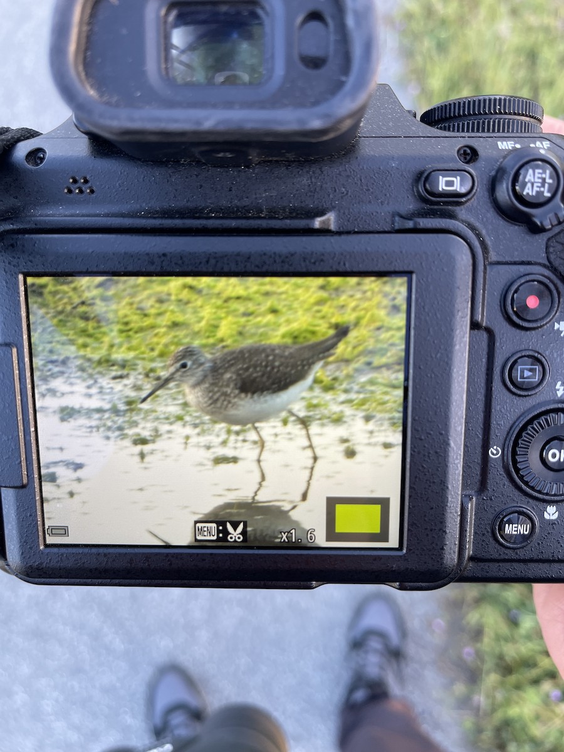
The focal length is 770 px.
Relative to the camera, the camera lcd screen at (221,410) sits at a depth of 13.9 cm.
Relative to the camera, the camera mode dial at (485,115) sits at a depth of 13.4 cm.
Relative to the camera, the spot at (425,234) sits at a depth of 13.0 cm.
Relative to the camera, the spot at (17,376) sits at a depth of 13.5 cm.
